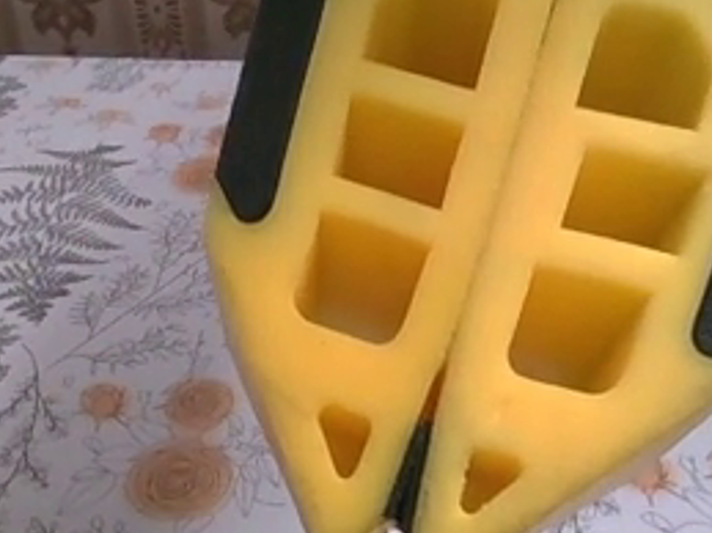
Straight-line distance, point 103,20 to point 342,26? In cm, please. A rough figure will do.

68

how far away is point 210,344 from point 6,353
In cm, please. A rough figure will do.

9

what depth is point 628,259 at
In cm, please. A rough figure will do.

10

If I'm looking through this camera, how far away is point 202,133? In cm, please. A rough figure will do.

60

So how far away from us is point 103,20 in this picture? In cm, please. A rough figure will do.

74

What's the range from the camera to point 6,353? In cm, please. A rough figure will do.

44

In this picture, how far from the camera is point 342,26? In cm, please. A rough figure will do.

10

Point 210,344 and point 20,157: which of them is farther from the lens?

point 20,157

